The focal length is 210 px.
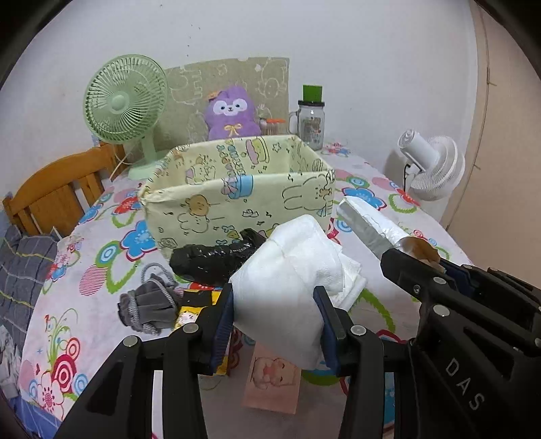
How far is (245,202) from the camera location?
193mm

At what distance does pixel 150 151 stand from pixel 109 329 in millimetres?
478

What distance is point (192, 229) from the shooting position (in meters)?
0.200

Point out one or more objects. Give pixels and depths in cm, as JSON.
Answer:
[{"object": "yellow cartoon-print fabric box", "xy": [237, 196], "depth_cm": 18.7}, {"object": "white folded cloth", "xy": [291, 274], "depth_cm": 11.4}, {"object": "counter", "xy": [101, 257], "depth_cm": 24.0}]

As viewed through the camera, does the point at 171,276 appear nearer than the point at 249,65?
Yes

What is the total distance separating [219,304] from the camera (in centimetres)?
9.7

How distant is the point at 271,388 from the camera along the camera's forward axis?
0.126 meters

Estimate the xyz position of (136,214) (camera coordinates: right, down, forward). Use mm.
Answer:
(-247, -39, 317)

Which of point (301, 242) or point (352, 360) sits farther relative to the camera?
point (301, 242)

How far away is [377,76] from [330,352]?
85.2 centimetres

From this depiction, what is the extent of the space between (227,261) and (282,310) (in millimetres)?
98

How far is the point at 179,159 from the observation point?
0.922 ft

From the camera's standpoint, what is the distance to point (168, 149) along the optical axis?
1.810 feet

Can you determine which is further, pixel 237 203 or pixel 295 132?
pixel 295 132

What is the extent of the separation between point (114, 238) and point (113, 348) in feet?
0.643

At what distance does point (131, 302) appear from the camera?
0.485ft

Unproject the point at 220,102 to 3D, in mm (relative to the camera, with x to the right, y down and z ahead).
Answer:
(-142, -365, 473)

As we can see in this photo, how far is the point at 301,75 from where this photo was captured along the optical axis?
20.13 inches
